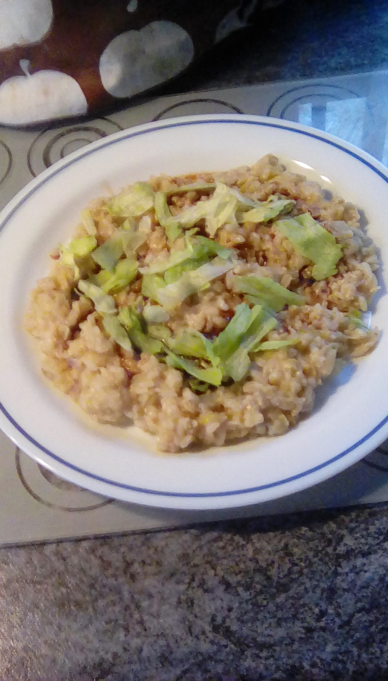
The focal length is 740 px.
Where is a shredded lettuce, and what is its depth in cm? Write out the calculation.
Location: (189, 255)
Edge pixels: (139, 270), (232, 248)
Size in pixels = √((232 − 139)² + (270 − 248)²) = 96 px
Actual size ≈ 5.7 cm
Distance = focal length × actual size ÷ size in pixels = 740 × 5.7 ÷ 96 = 43.9 cm
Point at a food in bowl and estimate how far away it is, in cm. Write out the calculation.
Location: (206, 304)
Edge pixels: (39, 348), (377, 258)
Size in pixels = √((377 − 39)² + (348 − 258)²) = 350 px
Actual size ≈ 20.6 cm
Distance = focal length × actual size ÷ size in pixels = 740 × 20.6 ÷ 350 = 43.6 cm
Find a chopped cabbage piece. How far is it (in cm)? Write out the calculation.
Location: (192, 282)
Edge pixels: (158, 301), (234, 261)
Size in pixels = √((234 − 158)² + (301 − 261)²) = 86 px
Actual size ≈ 5.1 cm
Distance = focal length × actual size ÷ size in pixels = 740 × 5.1 ÷ 86 = 43.9 cm
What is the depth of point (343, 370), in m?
0.418
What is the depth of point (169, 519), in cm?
42.1
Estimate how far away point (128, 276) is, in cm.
45.3
